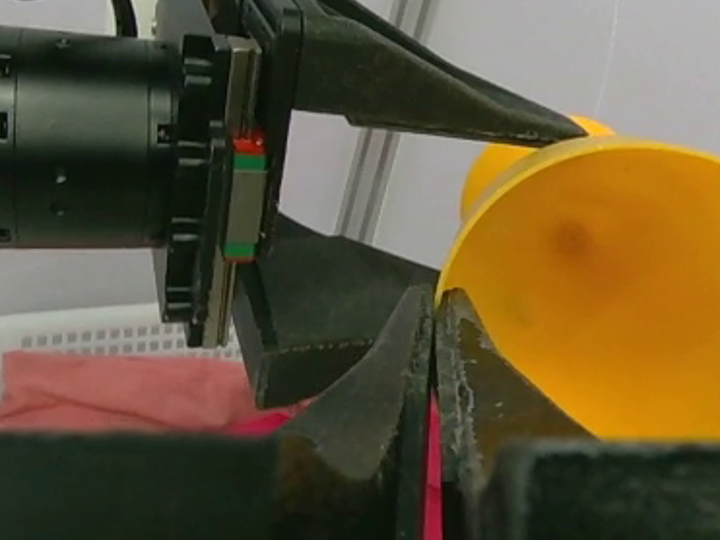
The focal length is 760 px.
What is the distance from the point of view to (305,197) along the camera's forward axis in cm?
77.1

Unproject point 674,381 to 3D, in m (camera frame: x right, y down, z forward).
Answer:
(0.076, 0.027, 0.178)

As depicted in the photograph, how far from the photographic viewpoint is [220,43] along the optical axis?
16.3 centimetres

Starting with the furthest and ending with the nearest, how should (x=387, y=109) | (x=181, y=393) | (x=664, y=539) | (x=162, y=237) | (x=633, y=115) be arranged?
(x=181, y=393) > (x=633, y=115) > (x=162, y=237) > (x=387, y=109) > (x=664, y=539)

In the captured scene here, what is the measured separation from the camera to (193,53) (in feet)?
0.56

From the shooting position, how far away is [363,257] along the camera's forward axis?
0.781ft

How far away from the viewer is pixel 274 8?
0.529 ft

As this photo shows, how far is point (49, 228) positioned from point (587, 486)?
0.18 metres

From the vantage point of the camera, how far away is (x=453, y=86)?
0.17m

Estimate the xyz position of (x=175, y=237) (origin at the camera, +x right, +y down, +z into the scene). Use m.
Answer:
(-0.043, -0.008, 0.185)

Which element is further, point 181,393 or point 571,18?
point 181,393

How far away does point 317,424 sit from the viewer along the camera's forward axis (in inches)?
3.34

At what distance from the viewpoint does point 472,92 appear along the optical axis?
0.573 feet

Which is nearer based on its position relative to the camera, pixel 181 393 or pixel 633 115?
pixel 633 115

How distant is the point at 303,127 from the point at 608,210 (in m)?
0.56

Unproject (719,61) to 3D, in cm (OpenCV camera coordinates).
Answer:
(24.4, -14.2, 48.6)

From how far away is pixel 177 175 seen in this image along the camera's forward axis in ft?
0.58

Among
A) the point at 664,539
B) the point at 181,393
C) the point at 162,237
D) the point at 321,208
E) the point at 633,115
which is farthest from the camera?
the point at 321,208

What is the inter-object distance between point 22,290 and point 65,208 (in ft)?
1.67

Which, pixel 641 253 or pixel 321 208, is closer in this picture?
pixel 641 253

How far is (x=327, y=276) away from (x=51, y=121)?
8.6 cm
